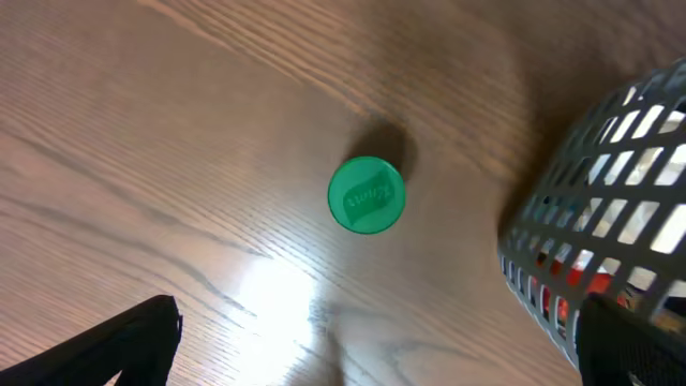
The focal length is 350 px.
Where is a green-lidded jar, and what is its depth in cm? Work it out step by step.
Pixel: (368, 186)
Endpoints: (328, 195), (404, 195)
Size in pixels = 404 − 328 = 76 px
Actual size ≈ 6.4 cm
Distance from the camera = focal length × actual size ÷ size in pixels = 350 × 6.4 ÷ 76 = 29.5 cm
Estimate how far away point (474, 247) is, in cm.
37.8
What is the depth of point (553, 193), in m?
0.313
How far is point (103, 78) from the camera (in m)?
0.372
